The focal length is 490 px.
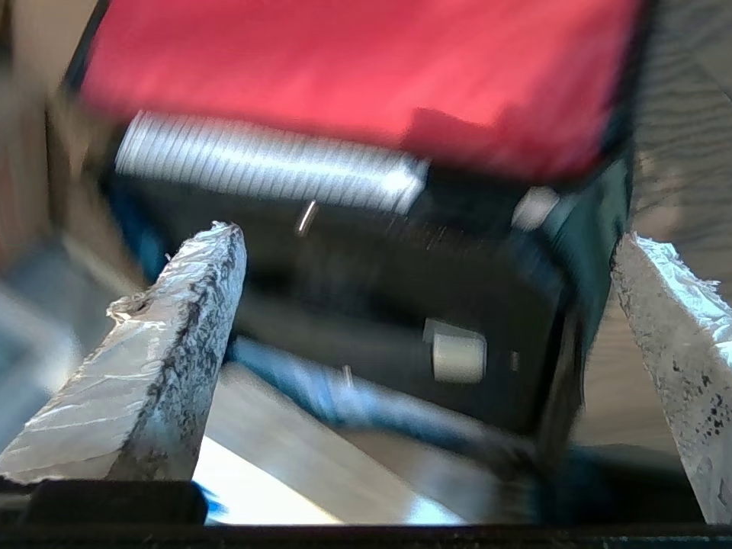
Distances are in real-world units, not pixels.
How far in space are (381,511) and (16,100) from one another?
913mm

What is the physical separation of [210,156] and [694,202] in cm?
29.7

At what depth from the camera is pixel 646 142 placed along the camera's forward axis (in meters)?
0.297

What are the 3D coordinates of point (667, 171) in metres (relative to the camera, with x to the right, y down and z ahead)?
(0.190, -0.065, 0.303)

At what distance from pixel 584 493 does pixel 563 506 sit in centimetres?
3.1

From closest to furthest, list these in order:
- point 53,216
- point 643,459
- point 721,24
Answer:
point 721,24 < point 643,459 < point 53,216

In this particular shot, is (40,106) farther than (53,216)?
No

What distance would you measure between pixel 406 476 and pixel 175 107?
2.394 ft

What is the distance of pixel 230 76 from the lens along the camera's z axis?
0.261m

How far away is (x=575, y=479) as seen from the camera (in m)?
0.563

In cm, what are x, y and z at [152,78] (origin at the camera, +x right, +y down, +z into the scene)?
(-11.9, -10.9, 28.2)

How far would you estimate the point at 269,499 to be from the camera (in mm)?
1306

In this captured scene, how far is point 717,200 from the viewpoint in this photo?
30.2 cm

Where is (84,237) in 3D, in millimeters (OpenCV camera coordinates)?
(-409, -53, 737)

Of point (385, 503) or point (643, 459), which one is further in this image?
point (385, 503)

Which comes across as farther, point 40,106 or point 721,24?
point 40,106

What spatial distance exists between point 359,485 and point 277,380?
640mm

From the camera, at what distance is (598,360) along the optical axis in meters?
0.439

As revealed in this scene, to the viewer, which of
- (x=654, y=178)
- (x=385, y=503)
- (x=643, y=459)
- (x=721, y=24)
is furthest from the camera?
(x=385, y=503)

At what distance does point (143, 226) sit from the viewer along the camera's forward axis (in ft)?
1.099

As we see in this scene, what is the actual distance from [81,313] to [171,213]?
637 mm

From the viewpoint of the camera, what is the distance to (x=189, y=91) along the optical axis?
27.2 cm

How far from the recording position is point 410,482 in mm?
847
